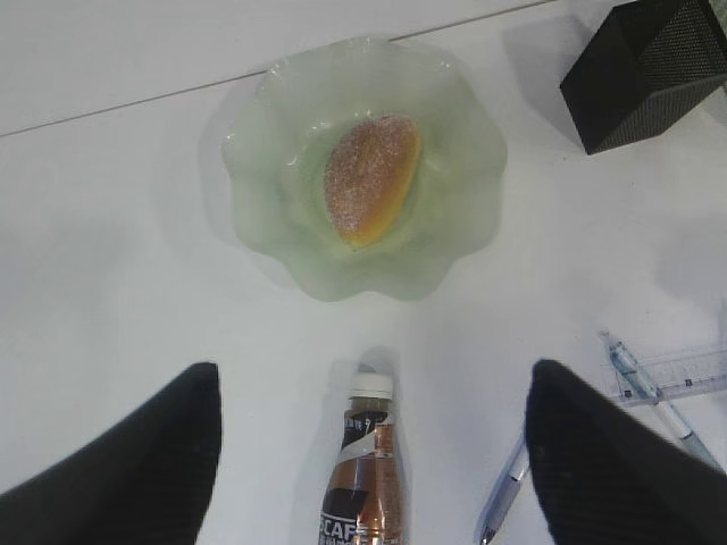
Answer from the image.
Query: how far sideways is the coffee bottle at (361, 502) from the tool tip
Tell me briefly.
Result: Something like 0.5 cm left.
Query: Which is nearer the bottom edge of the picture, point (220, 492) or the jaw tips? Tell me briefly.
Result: Point (220, 492) is nearer the bottom of the picture than the jaw tips.
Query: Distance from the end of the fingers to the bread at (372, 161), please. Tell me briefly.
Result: Distance is 31.0 cm.
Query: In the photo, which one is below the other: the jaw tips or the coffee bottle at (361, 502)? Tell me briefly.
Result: The coffee bottle at (361, 502) appears below the jaw tips in the photo.
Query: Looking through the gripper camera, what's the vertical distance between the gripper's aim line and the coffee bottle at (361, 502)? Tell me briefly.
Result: Jog 21.6 cm down.
